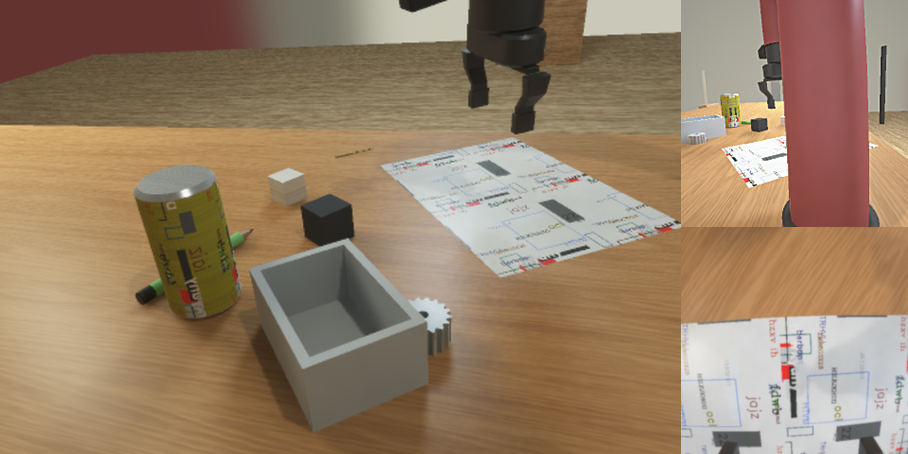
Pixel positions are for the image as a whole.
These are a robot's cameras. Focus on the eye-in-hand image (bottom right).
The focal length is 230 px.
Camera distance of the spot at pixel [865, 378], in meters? 0.229 m from the camera.
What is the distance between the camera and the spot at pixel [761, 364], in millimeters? That's 220 mm.
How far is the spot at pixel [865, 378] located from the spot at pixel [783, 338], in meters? Somewhere around 0.093 m.
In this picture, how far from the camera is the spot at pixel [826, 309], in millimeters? The spot at pixel [826, 309] sits about 218 mm away.
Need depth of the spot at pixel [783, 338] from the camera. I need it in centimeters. Looks like 21.8 cm.
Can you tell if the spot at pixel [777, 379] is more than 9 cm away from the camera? yes
